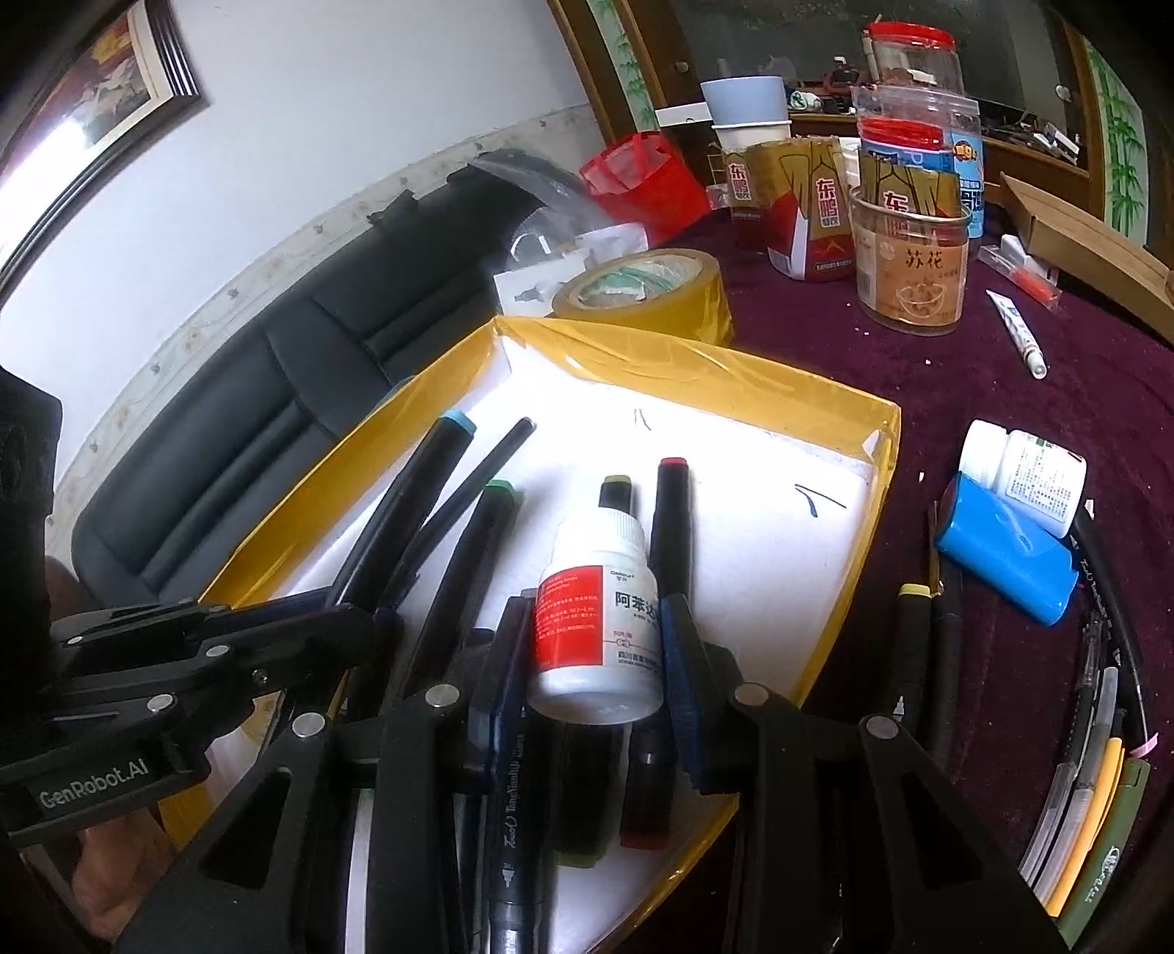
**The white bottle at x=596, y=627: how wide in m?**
~0.031 m

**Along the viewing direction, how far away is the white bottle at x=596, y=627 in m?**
~0.102 m

